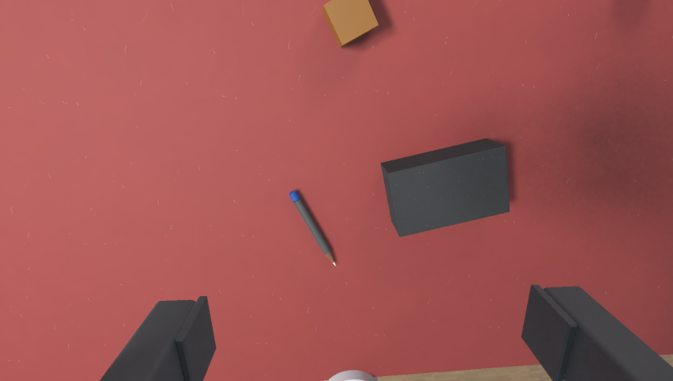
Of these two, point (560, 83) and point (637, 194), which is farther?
point (637, 194)

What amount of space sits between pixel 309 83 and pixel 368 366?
42.1 cm

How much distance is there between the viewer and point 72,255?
0.439 metres

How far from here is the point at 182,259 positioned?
45.0 centimetres

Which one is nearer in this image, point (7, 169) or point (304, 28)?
point (304, 28)

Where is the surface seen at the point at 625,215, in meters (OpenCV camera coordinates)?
(0.393, 0.034, 0.468)

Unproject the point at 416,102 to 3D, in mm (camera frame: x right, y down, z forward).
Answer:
(93, -103, 402)

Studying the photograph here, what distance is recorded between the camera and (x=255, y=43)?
37.2 centimetres

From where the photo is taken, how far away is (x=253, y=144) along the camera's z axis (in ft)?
1.334

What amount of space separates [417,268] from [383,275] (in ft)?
0.154

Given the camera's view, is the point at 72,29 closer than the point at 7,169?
Yes

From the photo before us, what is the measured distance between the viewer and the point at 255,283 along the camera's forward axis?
46.8cm

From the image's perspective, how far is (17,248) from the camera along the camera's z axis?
16.98 inches

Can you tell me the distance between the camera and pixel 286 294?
0.477 m

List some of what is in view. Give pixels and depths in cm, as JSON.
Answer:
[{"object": "pen", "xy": [311, 225], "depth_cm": 43.3}, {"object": "block", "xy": [349, 19], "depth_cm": 33.3}, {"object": "box", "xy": [447, 186], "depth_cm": 38.8}]

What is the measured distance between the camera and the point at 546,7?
0.377 meters

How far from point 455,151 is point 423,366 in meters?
0.345

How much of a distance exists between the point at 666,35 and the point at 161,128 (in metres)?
0.588
